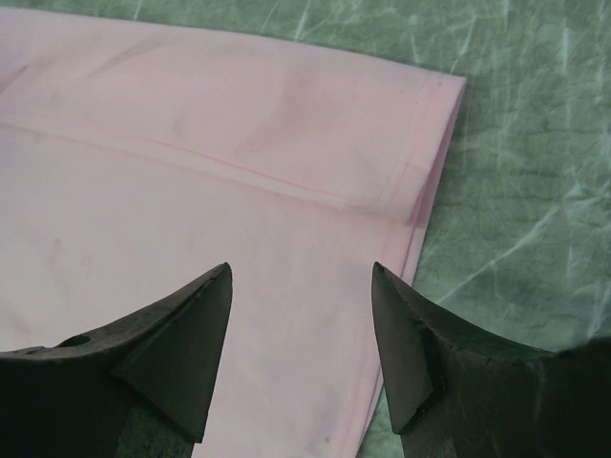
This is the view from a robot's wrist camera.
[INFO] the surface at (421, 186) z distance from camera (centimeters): 19.2
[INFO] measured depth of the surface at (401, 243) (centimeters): 21.7
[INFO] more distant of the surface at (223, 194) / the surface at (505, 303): surface at (223, 194)
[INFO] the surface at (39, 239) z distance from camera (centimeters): 29.6
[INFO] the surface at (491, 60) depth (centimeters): 19.8
